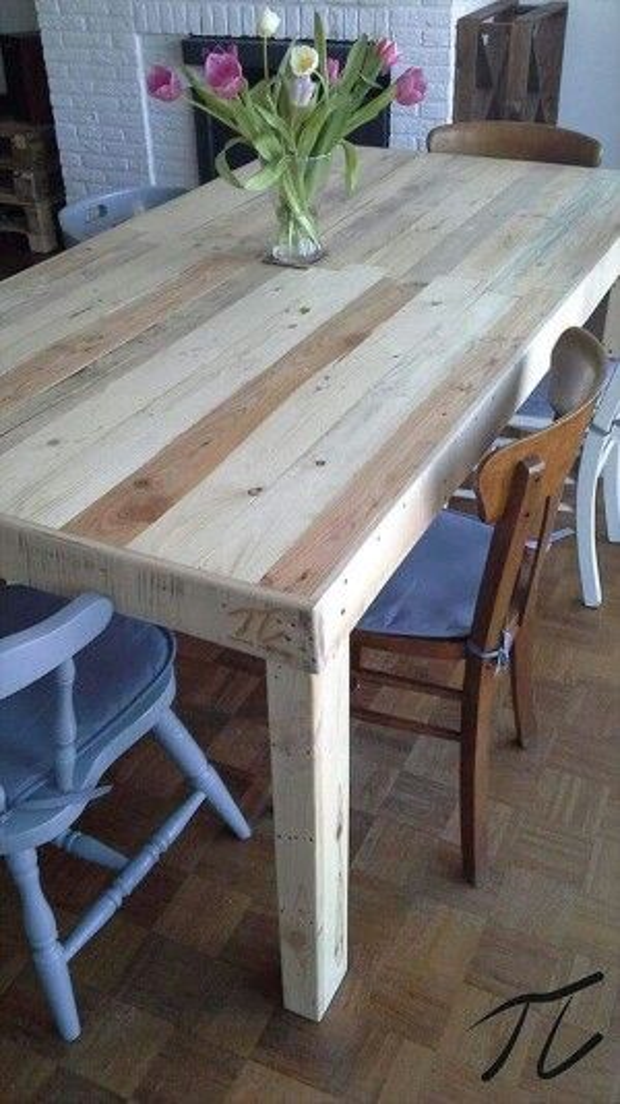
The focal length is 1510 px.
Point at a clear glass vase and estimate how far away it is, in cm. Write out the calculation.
Pixel: (300, 211)
Opposite edges: (294, 267), (306, 158)
Apparent size = √((306 - 294)² + (267 - 158)²) = 110 px
Actual size ≈ 19.9 cm
Distance from the camera = focal length × actual size / apparent size = 1510 × 19.9 / 110 = 273.2 cm
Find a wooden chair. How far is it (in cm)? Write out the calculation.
Pixel: (480, 594)
Opposite edges: (468, 879), (567, 333)
Apparent size = √((567 - 468)² + (879 - 333)²) = 555 px
Actual size ≈ 87.0 cm
Distance from the camera = focal length × actual size / apparent size = 1510 × 87.0 / 555 = 236.7 cm
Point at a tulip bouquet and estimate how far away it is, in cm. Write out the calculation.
Pixel: (294, 120)
Opposite edges: (215, 164), (399, 58)
Apparent size = √((399 - 215)² + (164 - 58)²) = 212 px
Actual size ≈ 36.8 cm
Distance from the camera = focal length × actual size / apparent size = 1510 × 36.8 / 212 = 262.1 cm
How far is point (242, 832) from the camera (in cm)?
259.8
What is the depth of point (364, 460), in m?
2.14
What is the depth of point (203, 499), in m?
2.06
